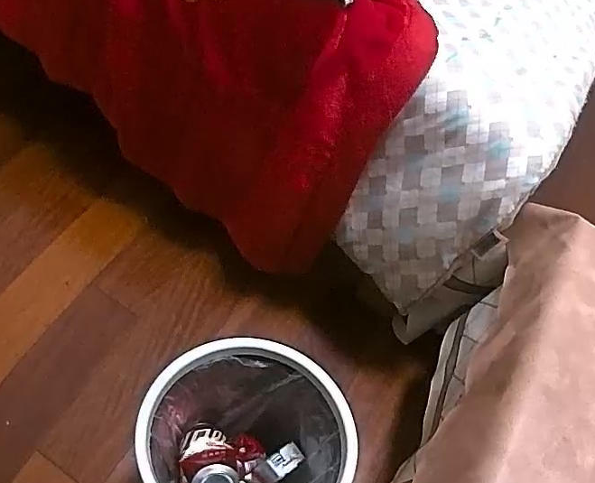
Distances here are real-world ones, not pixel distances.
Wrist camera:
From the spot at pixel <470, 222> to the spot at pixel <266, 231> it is 33.0 centimeters.
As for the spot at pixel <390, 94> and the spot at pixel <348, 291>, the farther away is the spot at pixel <348, 291>.
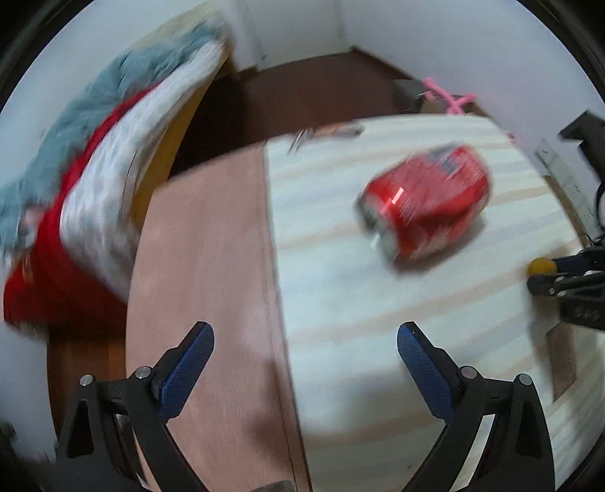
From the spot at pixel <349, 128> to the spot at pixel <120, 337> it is 103.6 centimeters.
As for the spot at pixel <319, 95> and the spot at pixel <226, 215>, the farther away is the spot at pixel <319, 95>.
